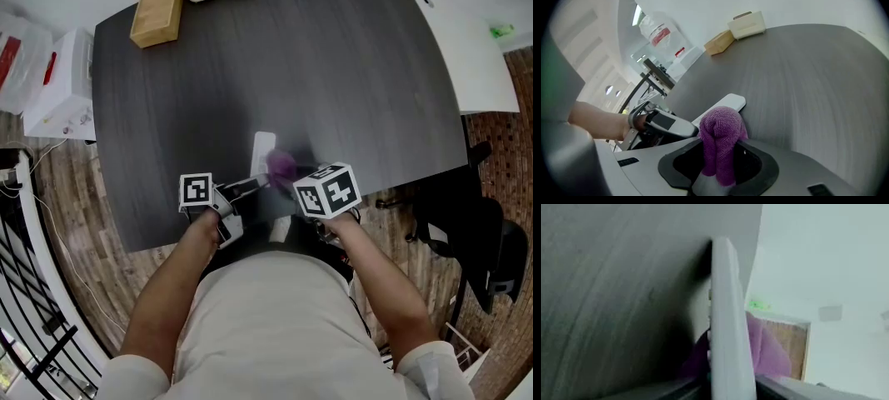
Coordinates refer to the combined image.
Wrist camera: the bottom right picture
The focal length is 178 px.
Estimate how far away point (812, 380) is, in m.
1.44
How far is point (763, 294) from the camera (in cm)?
161.6
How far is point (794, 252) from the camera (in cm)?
101.4
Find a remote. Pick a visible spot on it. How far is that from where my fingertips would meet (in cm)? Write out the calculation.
Where the fingertips would meet: at (741, 371), depth ≈ 11.0 cm
Remote: at (730, 326), depth ≈ 10.0 cm
Ahead = object depth - fingertip depth = 10.0 - 11.0 = -1.0 cm
Right of the fingertips ≈ -0.7 cm
Down from the fingertips ≈ -3.2 cm
Distance = √(ahead² + right² + down²) = √((-1.0)² + (-0.7)² + (-3.2)²) = 3.4 cm
